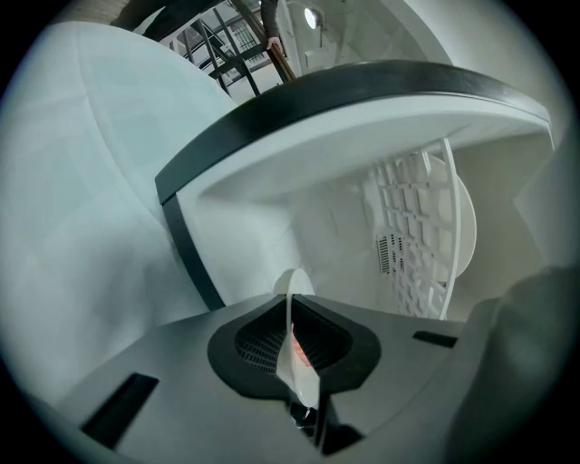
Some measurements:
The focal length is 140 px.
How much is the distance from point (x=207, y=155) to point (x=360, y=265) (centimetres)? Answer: ~30.3 centimetres.
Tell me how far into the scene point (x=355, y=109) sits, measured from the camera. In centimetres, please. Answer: ~4.8 centimetres.
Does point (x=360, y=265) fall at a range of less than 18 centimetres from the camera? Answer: No.
